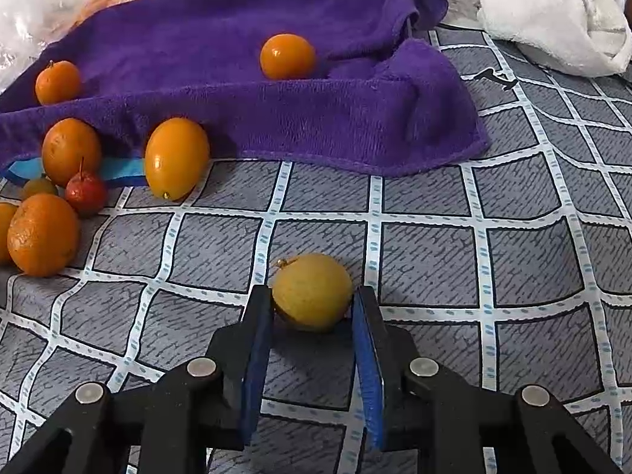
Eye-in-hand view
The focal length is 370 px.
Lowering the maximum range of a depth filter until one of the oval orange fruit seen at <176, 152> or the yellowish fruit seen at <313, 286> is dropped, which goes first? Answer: the oval orange fruit
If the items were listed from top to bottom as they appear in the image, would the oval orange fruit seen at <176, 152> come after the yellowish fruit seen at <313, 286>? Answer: no
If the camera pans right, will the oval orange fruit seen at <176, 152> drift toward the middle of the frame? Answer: no
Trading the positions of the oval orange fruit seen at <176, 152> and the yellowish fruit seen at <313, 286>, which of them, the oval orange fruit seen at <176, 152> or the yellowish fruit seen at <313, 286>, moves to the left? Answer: the yellowish fruit
